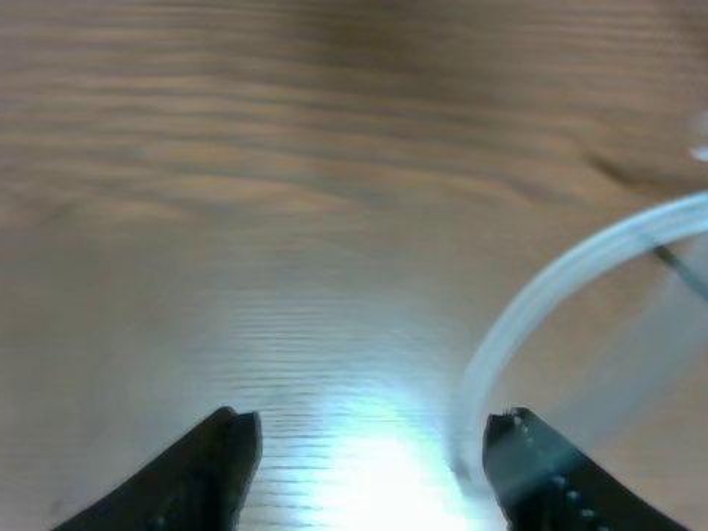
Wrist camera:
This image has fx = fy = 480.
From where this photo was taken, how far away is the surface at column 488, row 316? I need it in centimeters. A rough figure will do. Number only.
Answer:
26
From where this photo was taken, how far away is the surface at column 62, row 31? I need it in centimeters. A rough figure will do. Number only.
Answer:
24
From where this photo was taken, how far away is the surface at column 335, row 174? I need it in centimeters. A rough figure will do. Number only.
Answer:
25
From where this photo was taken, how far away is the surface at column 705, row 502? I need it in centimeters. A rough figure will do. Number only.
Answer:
27
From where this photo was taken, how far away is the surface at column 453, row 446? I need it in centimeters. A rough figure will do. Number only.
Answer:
26
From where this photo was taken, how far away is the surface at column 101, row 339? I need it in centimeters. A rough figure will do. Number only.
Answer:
25
